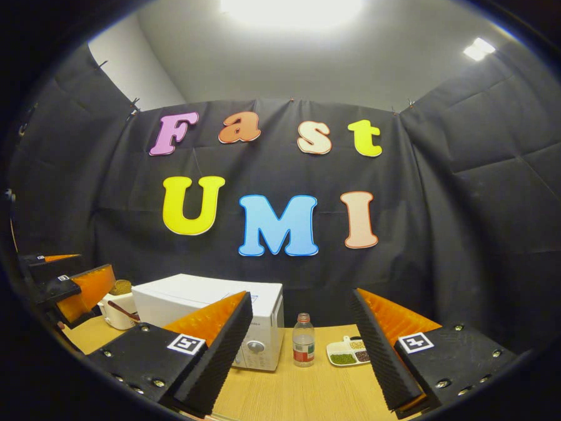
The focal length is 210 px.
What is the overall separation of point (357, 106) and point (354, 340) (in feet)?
4.819

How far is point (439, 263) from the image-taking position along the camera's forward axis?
0.614 metres

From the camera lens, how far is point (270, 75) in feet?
6.235

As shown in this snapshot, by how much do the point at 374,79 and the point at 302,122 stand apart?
1.565 metres

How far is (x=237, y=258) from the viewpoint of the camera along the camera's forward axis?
877mm

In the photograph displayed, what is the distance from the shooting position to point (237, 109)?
3.690ft

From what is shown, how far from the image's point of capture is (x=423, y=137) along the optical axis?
768 mm

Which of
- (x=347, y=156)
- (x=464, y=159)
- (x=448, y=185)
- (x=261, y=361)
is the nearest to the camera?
(x=261, y=361)

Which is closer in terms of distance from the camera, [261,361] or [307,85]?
[261,361]

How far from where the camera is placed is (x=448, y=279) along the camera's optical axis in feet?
1.799

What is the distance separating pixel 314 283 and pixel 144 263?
87.3 centimetres

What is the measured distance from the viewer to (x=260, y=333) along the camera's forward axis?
37.5cm

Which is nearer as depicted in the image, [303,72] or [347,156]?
[347,156]

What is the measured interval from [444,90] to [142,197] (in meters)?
1.697

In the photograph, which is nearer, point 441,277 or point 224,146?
point 441,277

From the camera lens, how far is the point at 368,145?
1012mm

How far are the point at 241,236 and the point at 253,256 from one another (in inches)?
4.47

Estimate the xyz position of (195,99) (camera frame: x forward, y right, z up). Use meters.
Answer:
(2.276, -1.252, 1.758)

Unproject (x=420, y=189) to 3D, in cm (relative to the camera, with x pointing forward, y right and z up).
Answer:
(81.4, 68.4, 11.7)

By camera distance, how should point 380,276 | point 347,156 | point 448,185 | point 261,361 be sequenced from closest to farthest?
point 261,361 → point 448,185 → point 380,276 → point 347,156

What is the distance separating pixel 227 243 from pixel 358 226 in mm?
611

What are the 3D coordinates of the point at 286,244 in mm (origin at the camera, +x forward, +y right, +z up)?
(890, 24, -171)

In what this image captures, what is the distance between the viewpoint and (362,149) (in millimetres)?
1006
